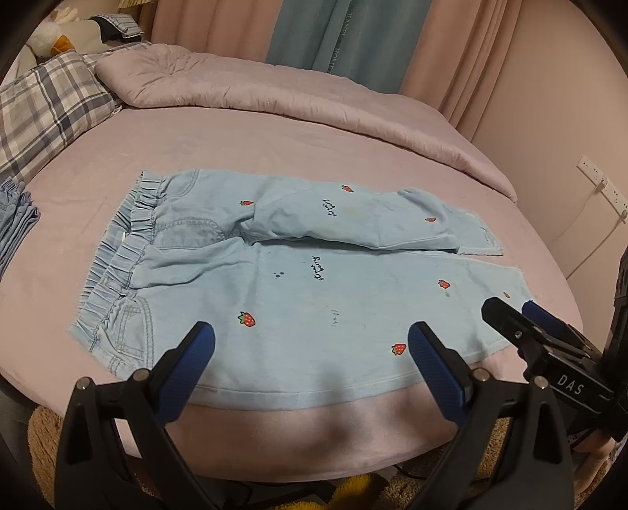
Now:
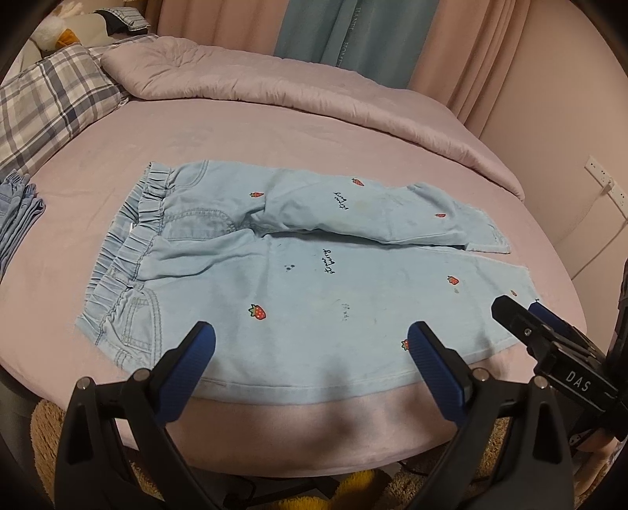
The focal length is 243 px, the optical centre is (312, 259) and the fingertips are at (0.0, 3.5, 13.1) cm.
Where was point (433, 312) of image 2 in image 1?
[426, 316]
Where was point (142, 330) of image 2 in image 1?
[135, 338]
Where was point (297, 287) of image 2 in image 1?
[287, 294]
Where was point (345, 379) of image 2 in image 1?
[336, 384]
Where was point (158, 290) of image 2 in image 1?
[150, 298]
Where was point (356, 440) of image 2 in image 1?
[349, 445]
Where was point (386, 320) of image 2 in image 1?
[376, 325]
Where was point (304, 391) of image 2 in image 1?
[295, 396]
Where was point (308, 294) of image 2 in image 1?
[297, 300]
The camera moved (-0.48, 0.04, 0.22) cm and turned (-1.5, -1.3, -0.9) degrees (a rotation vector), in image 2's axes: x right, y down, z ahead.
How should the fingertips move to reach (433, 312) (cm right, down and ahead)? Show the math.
Match in image 1: (426, 316)
Lens distortion: too large to triangulate
Estimated depth: about 22.0 cm
Right of the camera: about 12.3 cm
Down from the camera: about 5.4 cm
Offset = (right, down, depth) - fingertips = (12.3, 5.4, 22.0) - (0.0, 3.5, 13.1) = (12.3, 1.9, 8.9) cm
If I closed now, would that point be between the fingertips? no
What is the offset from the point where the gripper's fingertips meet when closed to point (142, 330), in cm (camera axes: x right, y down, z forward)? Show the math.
Match in image 1: (135, 338)
Lens distortion: too large to triangulate
Estimated depth: about 14.2 cm
Right of the camera: about -12.6 cm
Down from the camera: about 5.3 cm
Offset = (right, down, depth) - fingertips = (-12.6, 5.3, 14.2) - (0.0, 3.5, 13.1) = (-12.6, 1.8, 1.1) cm
If I closed now, would that point be between the fingertips? no
